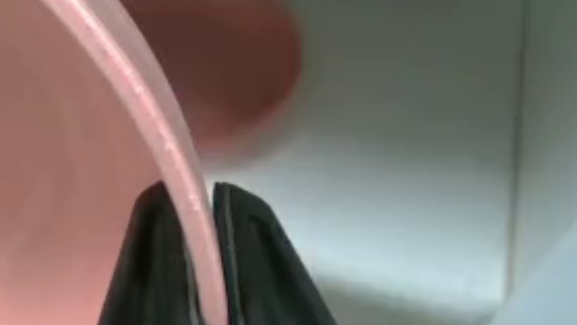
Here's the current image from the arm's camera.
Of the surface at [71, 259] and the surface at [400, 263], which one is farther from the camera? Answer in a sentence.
Seen from the camera, of the surface at [400, 263] and the surface at [71, 259] the further one is the surface at [400, 263].
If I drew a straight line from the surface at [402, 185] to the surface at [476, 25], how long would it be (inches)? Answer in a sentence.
Measured in 3D, the distance from the surface at [402, 185] to the surface at [476, 25] is 6.5 in.
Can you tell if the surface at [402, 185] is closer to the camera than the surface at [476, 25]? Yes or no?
yes
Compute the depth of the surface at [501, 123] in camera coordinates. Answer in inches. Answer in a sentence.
The depth of the surface at [501, 123] is 17.0 in.
